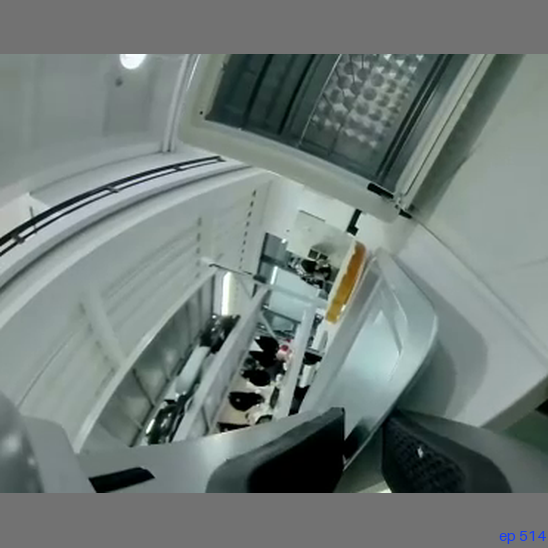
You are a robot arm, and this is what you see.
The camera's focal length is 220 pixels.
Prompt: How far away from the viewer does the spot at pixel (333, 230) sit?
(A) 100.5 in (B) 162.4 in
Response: B

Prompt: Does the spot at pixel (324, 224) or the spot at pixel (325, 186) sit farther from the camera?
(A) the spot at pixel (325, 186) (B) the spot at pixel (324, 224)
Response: B

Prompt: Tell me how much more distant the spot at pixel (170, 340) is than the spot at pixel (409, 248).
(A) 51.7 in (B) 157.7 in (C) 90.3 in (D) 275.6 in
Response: A

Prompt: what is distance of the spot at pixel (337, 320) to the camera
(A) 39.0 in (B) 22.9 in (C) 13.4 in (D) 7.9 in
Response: C

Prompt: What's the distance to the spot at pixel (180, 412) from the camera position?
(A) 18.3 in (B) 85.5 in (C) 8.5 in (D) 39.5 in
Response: D

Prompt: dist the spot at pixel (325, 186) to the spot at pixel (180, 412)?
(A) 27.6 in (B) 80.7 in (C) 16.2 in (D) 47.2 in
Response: D

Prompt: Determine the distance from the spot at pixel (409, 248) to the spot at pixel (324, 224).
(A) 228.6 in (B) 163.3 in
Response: B

